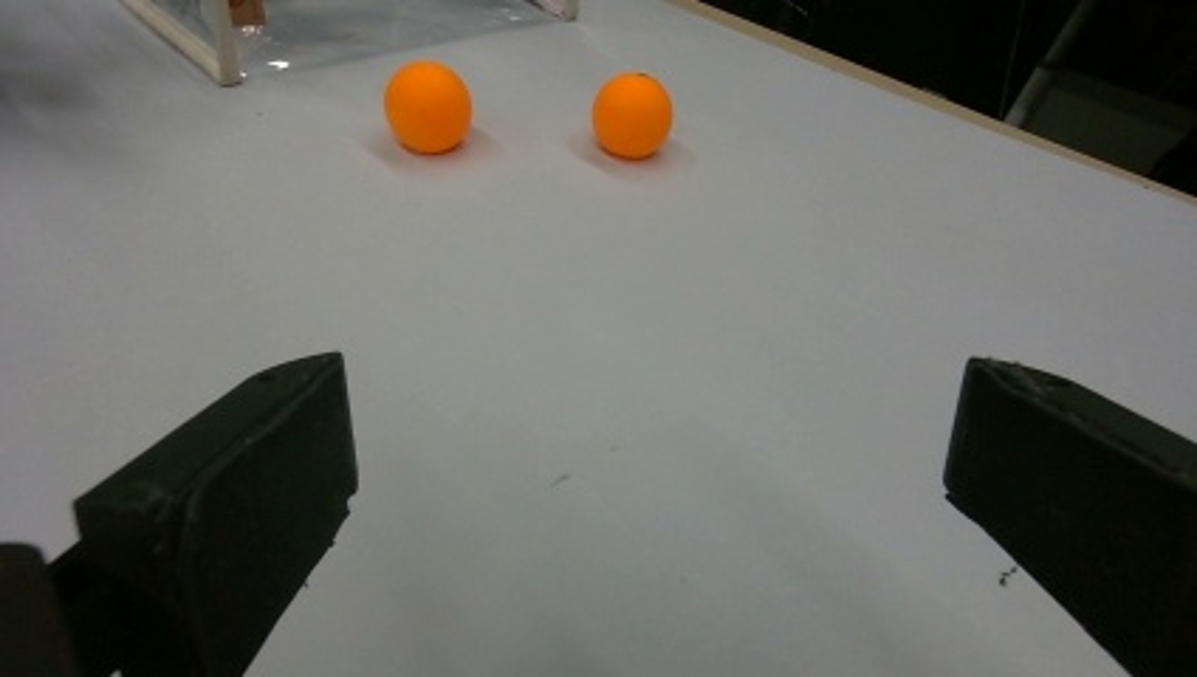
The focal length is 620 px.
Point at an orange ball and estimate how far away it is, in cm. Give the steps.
Pixel: (424, 100)
Endpoints: (427, 63), (427, 153)
Apparent size = 153 − 63 = 90 px
Actual size ≈ 3.9 cm
Distance from the camera = focal length × actual size ÷ apparent size = 620 × 3.9 ÷ 90 = 26.9 cm
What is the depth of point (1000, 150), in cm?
36.7
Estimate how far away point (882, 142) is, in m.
0.358
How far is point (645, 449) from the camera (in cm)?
18.4
